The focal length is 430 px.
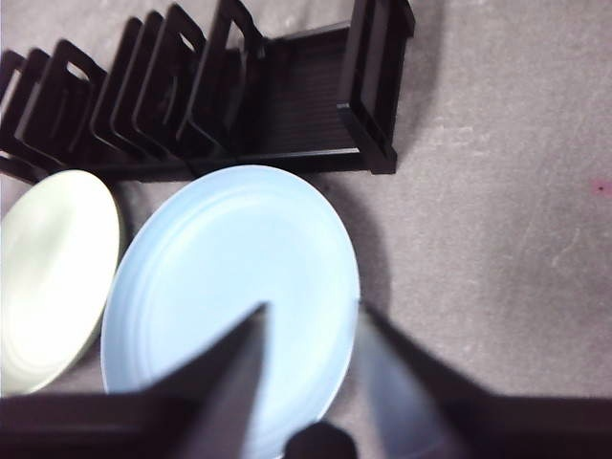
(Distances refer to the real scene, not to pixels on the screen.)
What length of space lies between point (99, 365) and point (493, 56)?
0.371 m

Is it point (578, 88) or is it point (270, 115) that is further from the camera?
point (270, 115)

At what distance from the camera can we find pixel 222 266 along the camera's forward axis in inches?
12.73

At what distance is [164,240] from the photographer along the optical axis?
0.338 metres

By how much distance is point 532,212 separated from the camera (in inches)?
9.38

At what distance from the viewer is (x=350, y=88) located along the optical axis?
0.220m

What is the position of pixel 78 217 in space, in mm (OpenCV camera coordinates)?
(-222, -10, 411)

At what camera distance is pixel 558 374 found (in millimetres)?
209

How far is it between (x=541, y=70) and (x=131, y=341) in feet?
1.085

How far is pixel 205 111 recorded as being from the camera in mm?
286

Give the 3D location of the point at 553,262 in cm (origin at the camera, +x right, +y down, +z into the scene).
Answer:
(12.5, 1.8, 22.6)

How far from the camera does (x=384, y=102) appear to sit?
10.92 inches

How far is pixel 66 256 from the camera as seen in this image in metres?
0.405

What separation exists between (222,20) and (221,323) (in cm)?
21.2

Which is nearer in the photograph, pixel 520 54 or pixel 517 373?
pixel 517 373

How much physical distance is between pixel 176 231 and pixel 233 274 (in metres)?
0.063

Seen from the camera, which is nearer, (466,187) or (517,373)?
(517,373)
